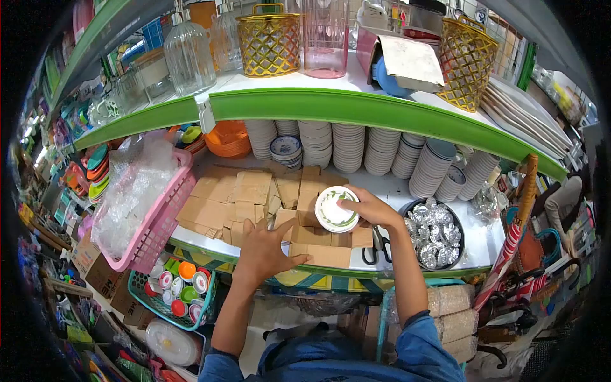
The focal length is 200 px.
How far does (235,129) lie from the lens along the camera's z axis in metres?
0.669

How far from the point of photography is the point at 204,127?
0.236 meters

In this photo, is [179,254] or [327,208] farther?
[179,254]

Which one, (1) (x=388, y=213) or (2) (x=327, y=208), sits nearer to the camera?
(1) (x=388, y=213)

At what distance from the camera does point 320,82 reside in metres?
0.234

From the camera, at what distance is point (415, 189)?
1.708ft

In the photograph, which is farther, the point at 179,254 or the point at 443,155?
the point at 179,254

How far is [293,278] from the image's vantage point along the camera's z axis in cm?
54.4

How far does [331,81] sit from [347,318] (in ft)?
3.365

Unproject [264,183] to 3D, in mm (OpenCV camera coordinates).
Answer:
(-112, -13, 471)

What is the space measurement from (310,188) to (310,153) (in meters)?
0.112

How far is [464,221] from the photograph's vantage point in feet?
1.605

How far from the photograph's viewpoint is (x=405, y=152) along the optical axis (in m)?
0.501

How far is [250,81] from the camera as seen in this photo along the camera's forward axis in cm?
25.0

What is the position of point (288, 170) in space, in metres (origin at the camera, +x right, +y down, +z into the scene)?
(-0.061, -0.054, 0.558)

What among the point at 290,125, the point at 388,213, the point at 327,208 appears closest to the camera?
the point at 388,213

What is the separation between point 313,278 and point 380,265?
213mm

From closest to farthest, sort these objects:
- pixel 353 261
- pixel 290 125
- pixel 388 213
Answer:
pixel 388 213, pixel 353 261, pixel 290 125

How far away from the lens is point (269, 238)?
330 mm

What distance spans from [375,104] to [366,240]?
272 mm

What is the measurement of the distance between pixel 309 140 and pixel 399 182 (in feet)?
1.030

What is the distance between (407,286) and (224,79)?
51.7cm

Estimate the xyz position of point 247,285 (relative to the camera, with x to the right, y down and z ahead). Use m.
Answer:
(-0.100, 0.154, 0.273)
